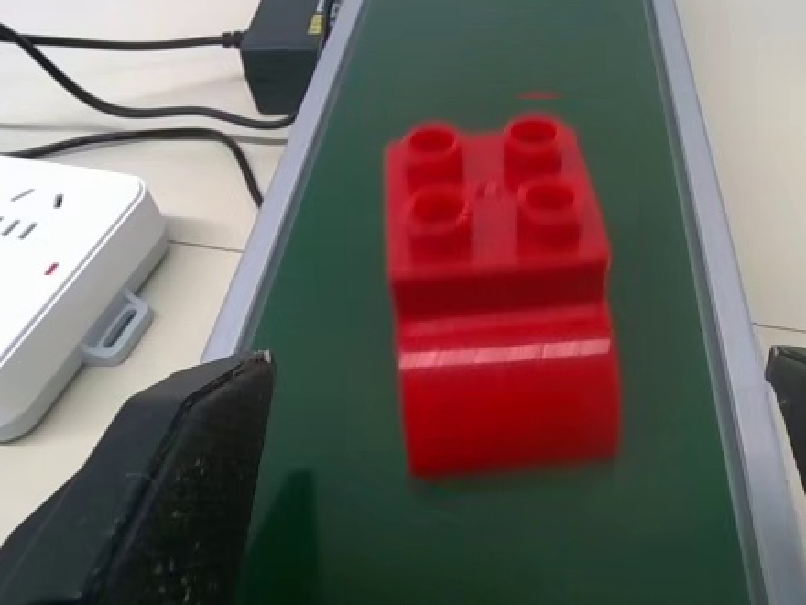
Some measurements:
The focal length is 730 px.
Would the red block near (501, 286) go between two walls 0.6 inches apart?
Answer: No
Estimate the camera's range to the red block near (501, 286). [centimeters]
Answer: About 11.1 centimeters
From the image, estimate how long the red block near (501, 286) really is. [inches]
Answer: About 2.4 inches
